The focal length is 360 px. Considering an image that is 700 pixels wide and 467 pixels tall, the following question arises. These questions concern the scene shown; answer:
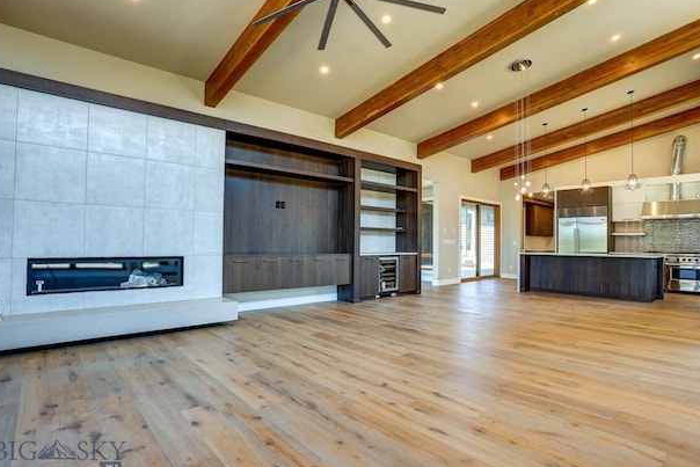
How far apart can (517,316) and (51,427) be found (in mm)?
5176

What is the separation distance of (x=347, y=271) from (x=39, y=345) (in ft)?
13.6

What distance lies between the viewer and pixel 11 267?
3.64m

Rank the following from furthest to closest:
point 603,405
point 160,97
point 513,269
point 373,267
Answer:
point 513,269
point 373,267
point 160,97
point 603,405

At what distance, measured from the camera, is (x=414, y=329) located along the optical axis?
439 centimetres

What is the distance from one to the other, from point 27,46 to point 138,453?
4380 mm

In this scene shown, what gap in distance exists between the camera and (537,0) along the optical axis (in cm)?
400

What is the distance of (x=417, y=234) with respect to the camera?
7.50m

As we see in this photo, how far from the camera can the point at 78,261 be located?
398 cm

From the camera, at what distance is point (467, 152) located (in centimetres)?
940

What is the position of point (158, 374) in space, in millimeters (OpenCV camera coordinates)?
(-1542, 1138, 2883)

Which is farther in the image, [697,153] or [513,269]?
[513,269]

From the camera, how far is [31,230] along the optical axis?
3.73 meters

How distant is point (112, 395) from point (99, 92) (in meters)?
3.41

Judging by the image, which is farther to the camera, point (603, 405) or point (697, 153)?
point (697, 153)

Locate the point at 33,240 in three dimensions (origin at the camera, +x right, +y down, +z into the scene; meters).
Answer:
(-3.28, 0.07, 3.74)

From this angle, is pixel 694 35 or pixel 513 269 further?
pixel 513 269

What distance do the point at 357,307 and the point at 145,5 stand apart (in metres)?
4.77

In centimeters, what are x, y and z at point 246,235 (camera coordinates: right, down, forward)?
(-164, 4, 565)

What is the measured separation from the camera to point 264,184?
5.85 metres

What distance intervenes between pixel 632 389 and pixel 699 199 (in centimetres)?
786

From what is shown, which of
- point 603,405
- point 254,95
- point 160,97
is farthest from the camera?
point 254,95

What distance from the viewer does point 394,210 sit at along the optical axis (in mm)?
7533
